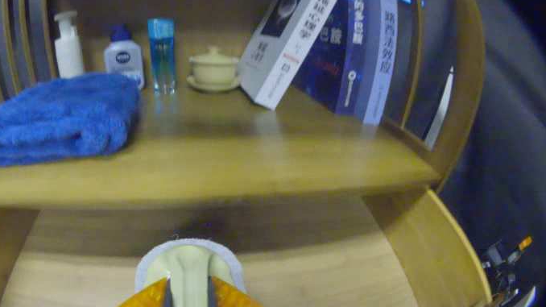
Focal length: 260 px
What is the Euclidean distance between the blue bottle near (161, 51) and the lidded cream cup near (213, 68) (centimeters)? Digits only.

8.5

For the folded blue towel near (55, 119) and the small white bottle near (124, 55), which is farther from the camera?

small white bottle

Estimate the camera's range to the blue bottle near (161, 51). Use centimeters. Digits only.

34.3

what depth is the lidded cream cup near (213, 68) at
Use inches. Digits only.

14.4

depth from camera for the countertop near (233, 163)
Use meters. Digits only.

0.228

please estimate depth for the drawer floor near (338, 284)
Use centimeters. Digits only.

25.7

